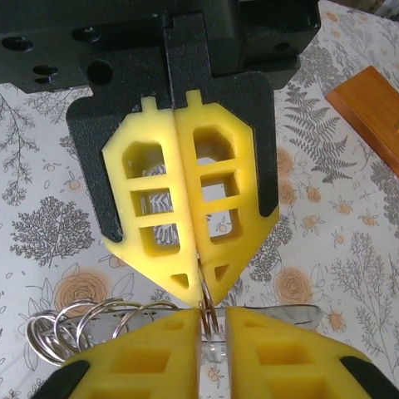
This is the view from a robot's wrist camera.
Please report the distance between the lens and the point at <230, 301>. (Unit: centimeters)
29.2
Please report the distance between the lens and the point at <341, 268>. (Unit: centimeters)
34.3
Please report the distance between the lens and the point at <212, 80>. (Unit: centimeters)
8.1
Please report the distance between the lens and the point at <241, 161>. (Unit: centimeters)
8.8
Please report the distance between the lens and the point at <177, 153>. (Unit: centimeters)
8.5
Please report the distance between the lens and the point at <336, 40>. (Unit: centimeters)
52.8
What's the depth to the point at <391, 300> in centimeters?
34.5
